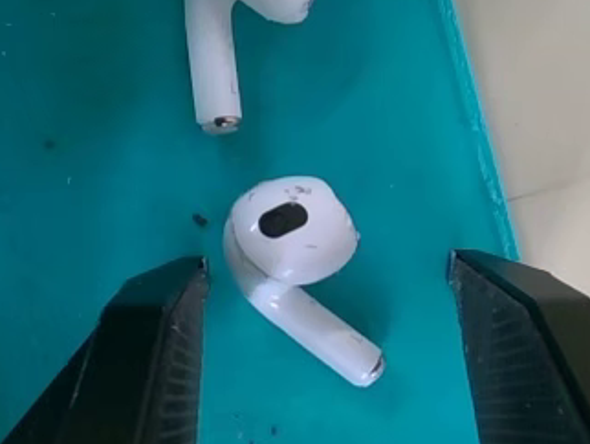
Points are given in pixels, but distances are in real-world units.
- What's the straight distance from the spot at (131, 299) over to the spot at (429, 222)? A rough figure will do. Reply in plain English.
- Approximately 6 centimetres.
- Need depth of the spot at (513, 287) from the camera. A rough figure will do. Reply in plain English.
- That's 8 centimetres.
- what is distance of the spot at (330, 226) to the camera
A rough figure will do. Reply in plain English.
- Estimated at 10 centimetres.
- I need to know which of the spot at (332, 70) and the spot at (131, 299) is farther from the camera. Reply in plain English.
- The farther one is the spot at (332, 70).
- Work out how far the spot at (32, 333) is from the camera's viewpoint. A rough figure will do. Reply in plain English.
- The depth is 12 centimetres.
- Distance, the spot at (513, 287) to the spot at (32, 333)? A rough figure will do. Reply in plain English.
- roughly 8 centimetres
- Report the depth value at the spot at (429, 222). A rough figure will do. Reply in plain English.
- Approximately 12 centimetres.
